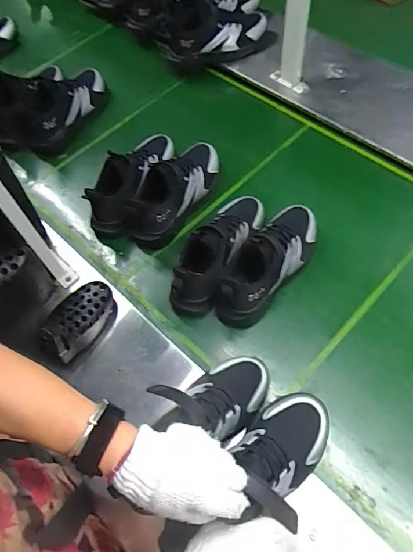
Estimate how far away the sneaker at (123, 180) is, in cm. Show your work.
Edge pixels: (163, 134), (96, 236)
True size parallel to the image plane ~ 24.1 cm
Size in the image = sqrt((163 - 96)**2 + (236 - 134)**2) = 122 px
Focal length ~ 420 px
Depth = focal length * true size / size in the image = 420 * 24.1 / 122 = 83.0 cm
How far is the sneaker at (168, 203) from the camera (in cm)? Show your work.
Edge pixels: (209, 144), (133, 239)
True size parallel to the image plane ~ 23.1 cm
Size in the image = sqrt((209 - 133)**2 + (239 - 144)**2) = 122 px
Depth = focal length * true size / size in the image = 420 * 23.1 / 122 = 79.5 cm
